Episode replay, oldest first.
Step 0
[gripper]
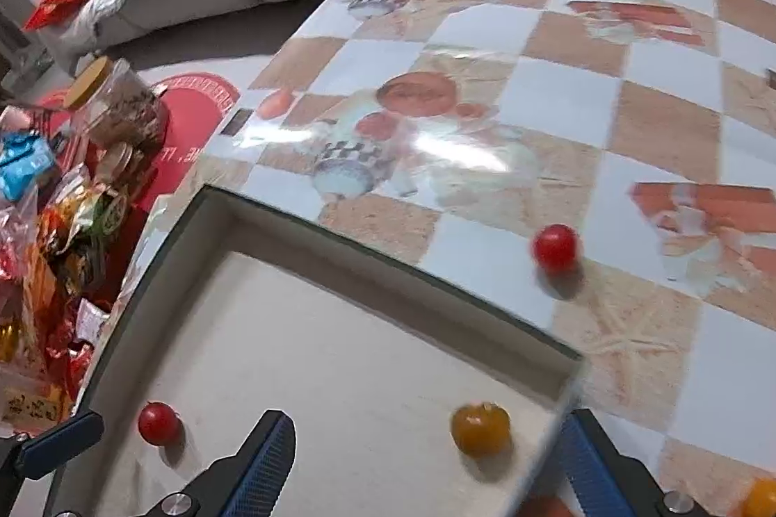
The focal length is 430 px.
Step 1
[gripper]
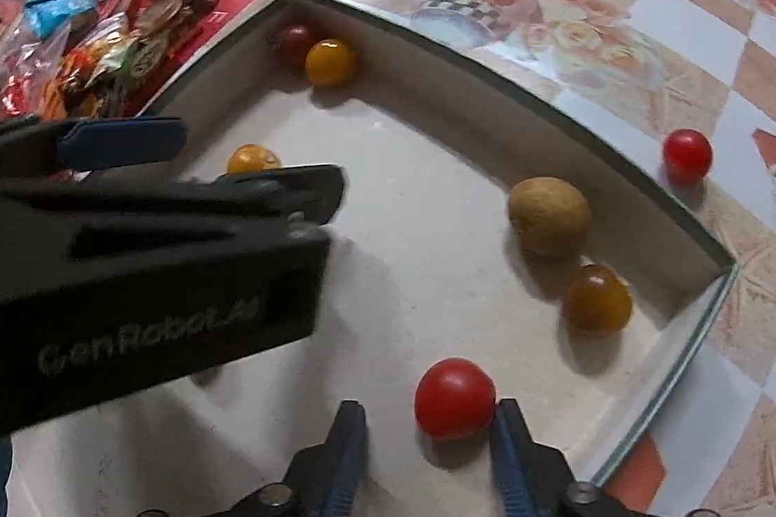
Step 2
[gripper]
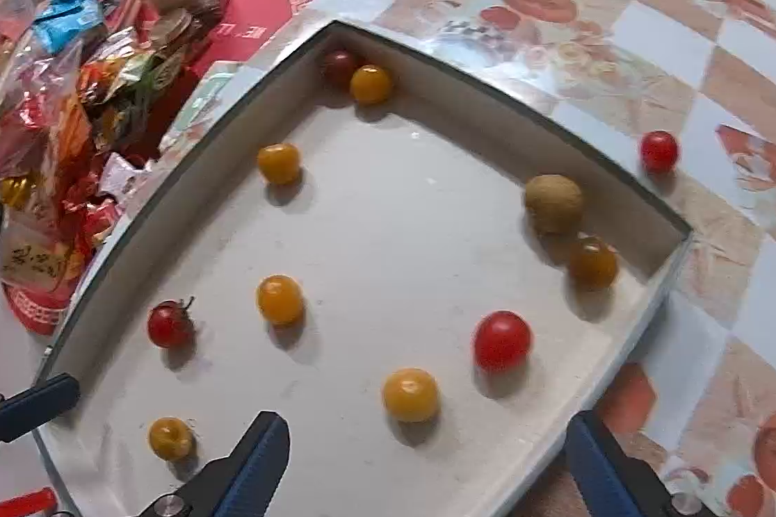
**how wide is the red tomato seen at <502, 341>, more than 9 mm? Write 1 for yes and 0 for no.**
1

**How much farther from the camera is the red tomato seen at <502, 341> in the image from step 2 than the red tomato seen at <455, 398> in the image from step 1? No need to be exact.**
43 mm.

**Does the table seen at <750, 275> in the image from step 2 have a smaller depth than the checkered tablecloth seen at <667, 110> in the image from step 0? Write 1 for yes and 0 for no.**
1

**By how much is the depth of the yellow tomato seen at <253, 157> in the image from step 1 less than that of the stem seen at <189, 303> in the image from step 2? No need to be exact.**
54 mm.

